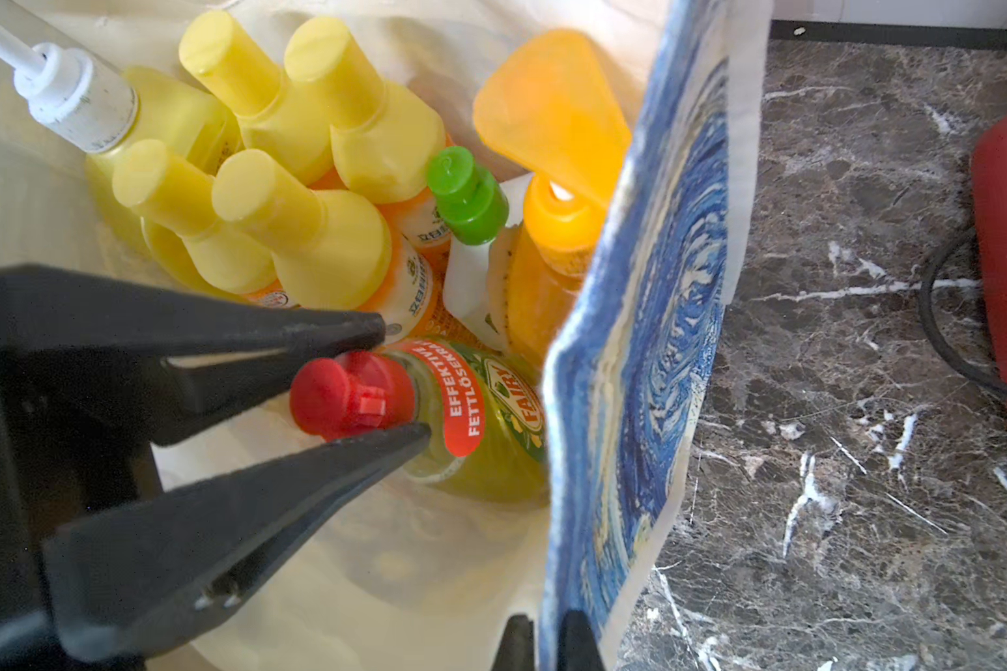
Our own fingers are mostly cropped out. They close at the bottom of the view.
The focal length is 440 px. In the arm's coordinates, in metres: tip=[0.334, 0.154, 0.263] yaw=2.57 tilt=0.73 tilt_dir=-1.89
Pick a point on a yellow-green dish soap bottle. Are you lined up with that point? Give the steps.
Yellow-green dish soap bottle: pixel (499, 419)
Going straight down, the gripper lands at: (622, 541)
Error right in the picture ≈ -0.035 m
Error up in the picture ≈ 0.057 m
Picture right, in the arm's axes = (cos(yaw), sin(yaw)) = (cos(2.57), sin(2.57)) = (-0.841, 0.541)
Picture up, in the arm's axes = (-sin(yaw), cos(yaw)) = (-0.541, -0.841)
Move = error right × picture right + error up × picture up = -0.035 × (-0.841, 0.541) + 0.057 × (-0.541, -0.841) = (-0.001, -0.067) m
Goal = tip + move = (0.334, 0.154) + (-0.001, -0.067) = (0.333, 0.087) m
Distance to move = √((-0.001)² + (-0.067)²) = 0.067 m
Lined up (within 0.02 m)? 0.067 ≥ 0.02, so no
